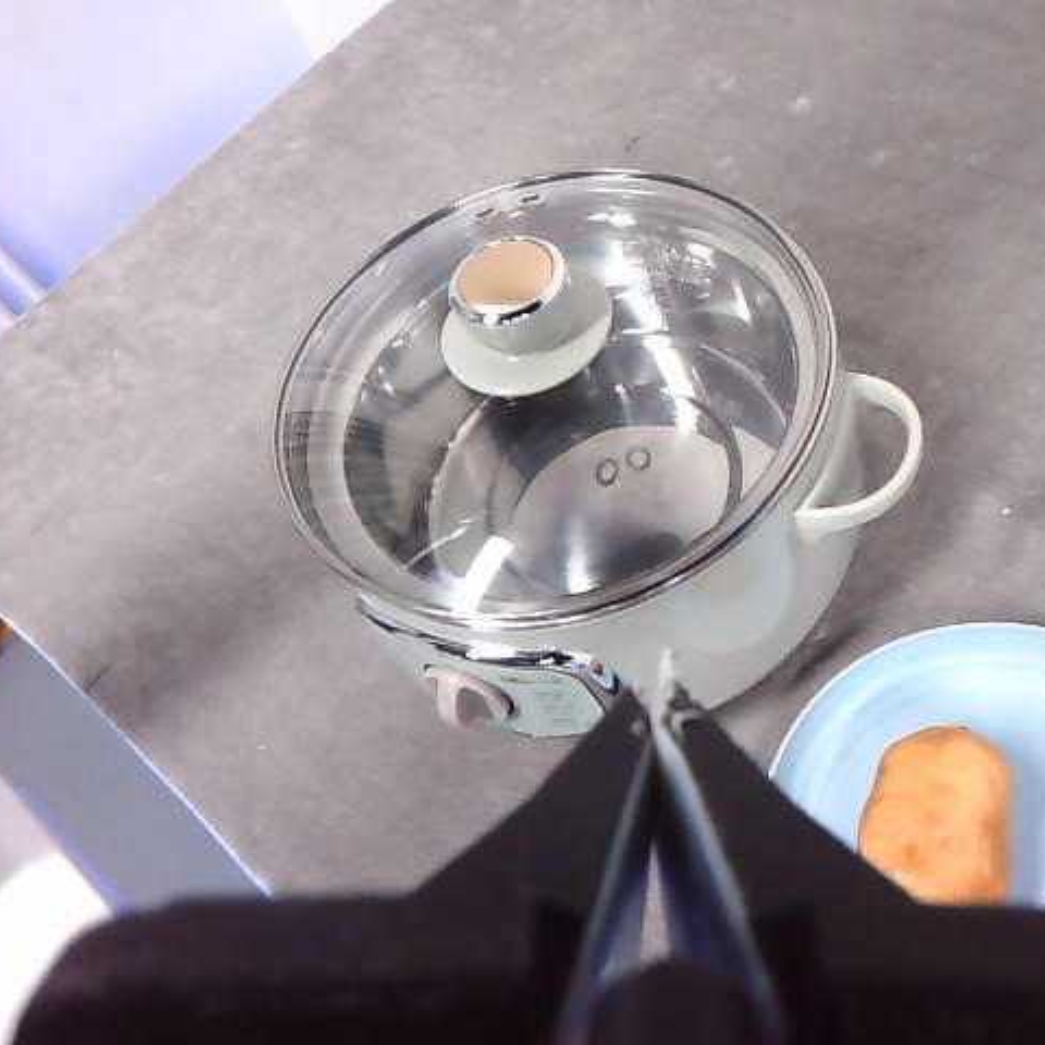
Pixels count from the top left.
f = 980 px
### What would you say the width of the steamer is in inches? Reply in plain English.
The steamer is approximately 9.2 in in width.

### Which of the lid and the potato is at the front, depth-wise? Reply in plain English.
For the lid versus the potato, closer to the camera is the potato.

